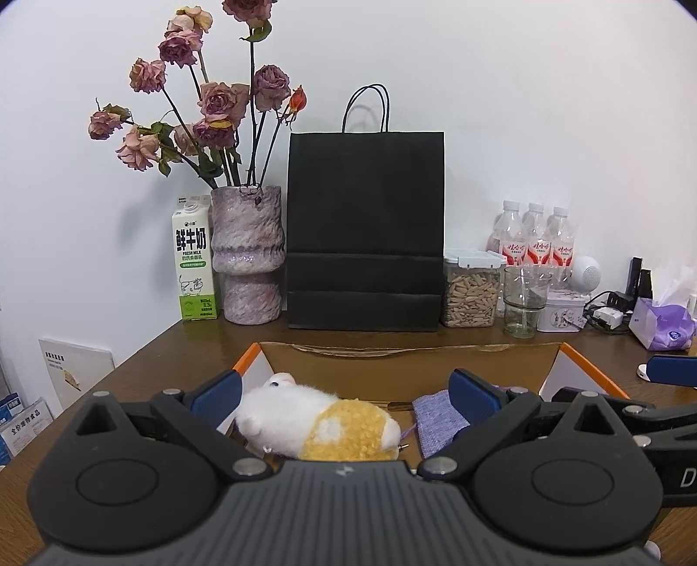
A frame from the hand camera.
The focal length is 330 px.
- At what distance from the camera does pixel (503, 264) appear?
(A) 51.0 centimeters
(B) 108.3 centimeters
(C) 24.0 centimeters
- (A) 51.0 centimeters
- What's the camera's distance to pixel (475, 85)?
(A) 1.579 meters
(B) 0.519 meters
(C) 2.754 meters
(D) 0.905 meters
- (B) 0.519 meters
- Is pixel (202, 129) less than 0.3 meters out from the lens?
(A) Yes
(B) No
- (B) No
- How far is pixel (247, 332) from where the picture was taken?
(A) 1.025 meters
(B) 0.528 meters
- (B) 0.528 meters
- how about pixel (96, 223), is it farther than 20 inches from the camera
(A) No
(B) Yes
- (B) Yes
